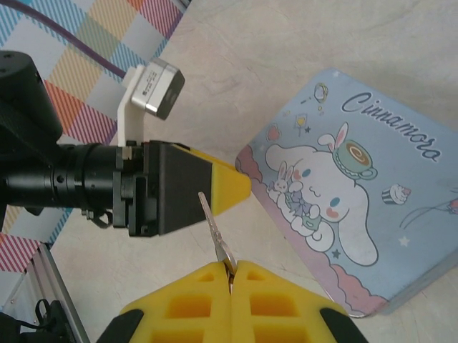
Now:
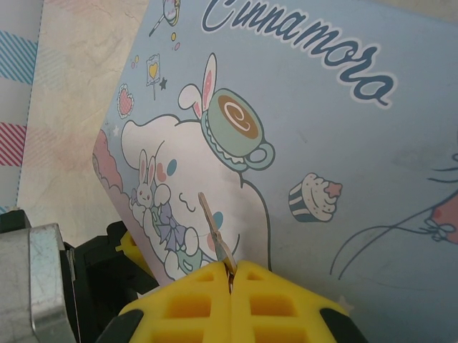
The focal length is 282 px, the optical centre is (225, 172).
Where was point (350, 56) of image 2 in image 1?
[422, 140]
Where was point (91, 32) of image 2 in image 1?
[212, 73]
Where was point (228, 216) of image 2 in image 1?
[343, 200]
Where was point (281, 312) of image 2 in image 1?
on the gripper
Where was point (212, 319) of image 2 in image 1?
on the gripper
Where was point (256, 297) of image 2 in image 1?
on the gripper
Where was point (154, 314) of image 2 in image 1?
on the gripper
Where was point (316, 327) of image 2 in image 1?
on the gripper
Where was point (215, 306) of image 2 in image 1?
on the gripper
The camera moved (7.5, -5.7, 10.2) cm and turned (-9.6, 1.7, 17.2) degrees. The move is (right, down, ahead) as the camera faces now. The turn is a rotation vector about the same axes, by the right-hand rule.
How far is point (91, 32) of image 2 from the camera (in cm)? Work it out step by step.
In image 1: (212, 73)
Lens distortion: small
With the camera's turn undone = (212, 73) rotated by (9.6, -1.7, -17.2) degrees = (164, 27)
Disparity in x = 164 - 91 = 73 px
Pixels from centre = 164 - 225 = -61 px
Depth = (focal length * move right - pixels from centre * move ahead) / disparity = (282 * 7.5 - (-61) * 10.2) / 73 = (2115 - (-622.2)) / 73 = 2737.2 / 73 = 37.5 cm
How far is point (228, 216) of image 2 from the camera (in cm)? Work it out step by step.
In image 1: (343, 200)
Lens distortion: small
With the camera's turn undone = (343, 200) rotated by (9.6, -1.7, -17.2) degrees = (330, 118)
Disparity in x = 330 - 228 = 102 px
Pixels from centre = 330 - 225 = 105 px
Depth = (focal length * move right - pixels from centre * move ahead) / disparity = (282 * 7.5 - 105 * 10.2) / 102 = (2115 - 1071) / 102 = 1044 / 102 = 10.2 cm
